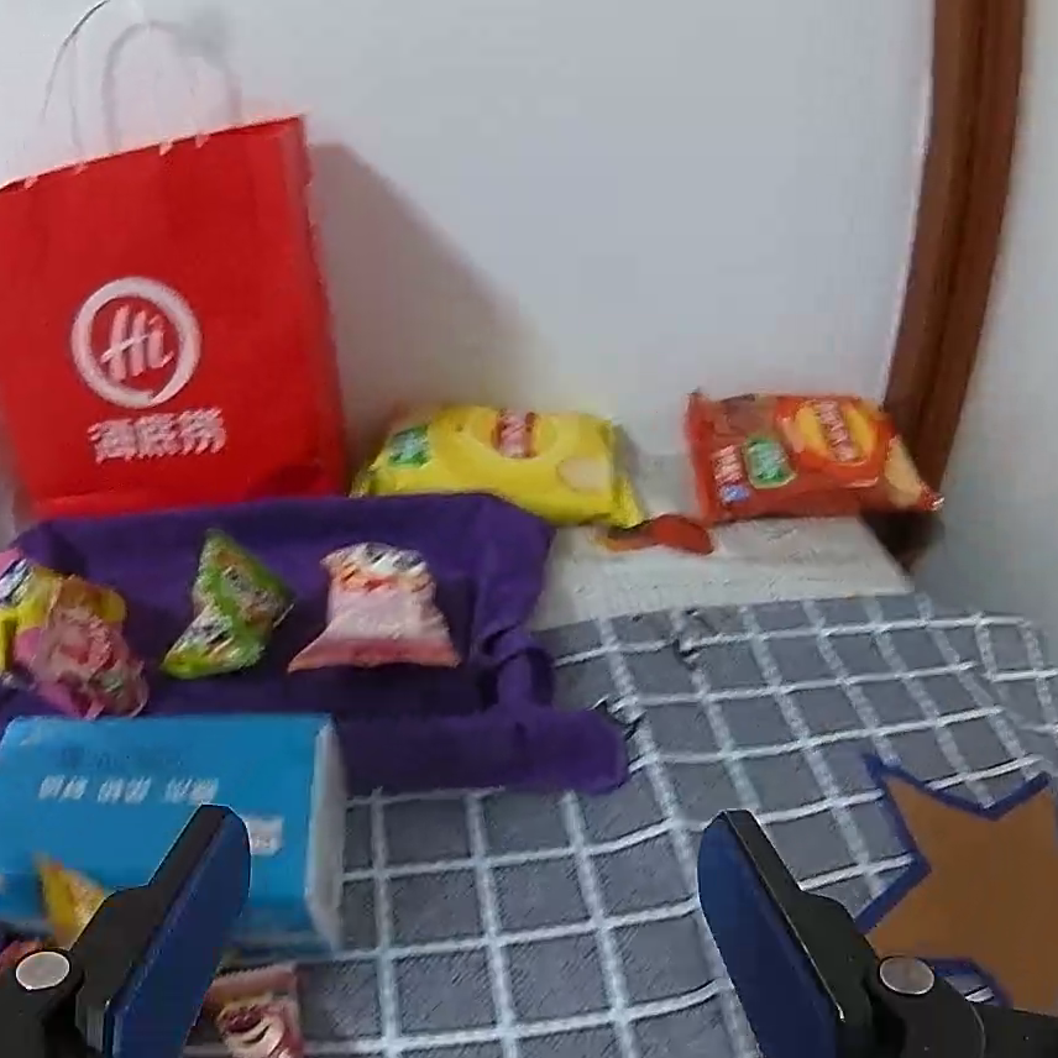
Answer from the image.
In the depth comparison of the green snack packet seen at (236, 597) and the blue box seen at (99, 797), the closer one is the blue box.
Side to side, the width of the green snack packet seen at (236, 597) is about 4 cm.
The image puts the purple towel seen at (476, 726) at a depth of 32 cm.
